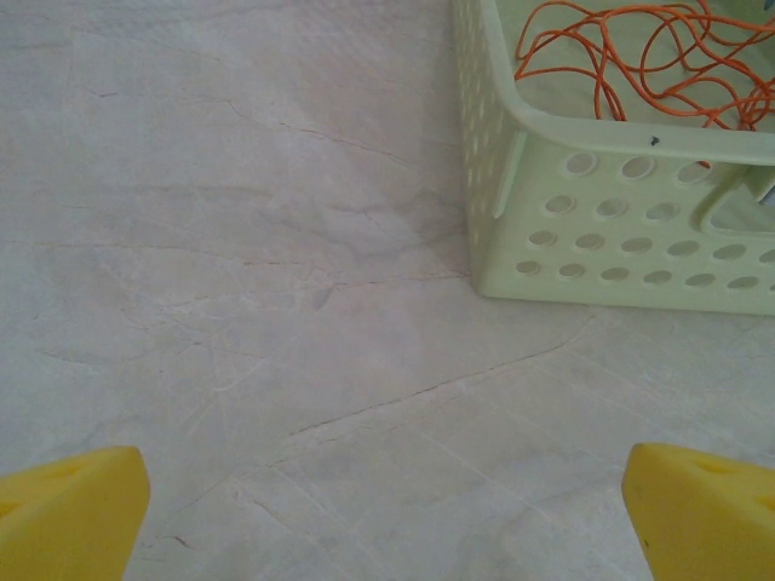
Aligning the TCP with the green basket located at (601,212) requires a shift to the right.
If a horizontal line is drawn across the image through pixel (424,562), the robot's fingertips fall above it.
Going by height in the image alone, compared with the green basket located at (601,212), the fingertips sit lower.
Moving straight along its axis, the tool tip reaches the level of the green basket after 6.4 centimetres.
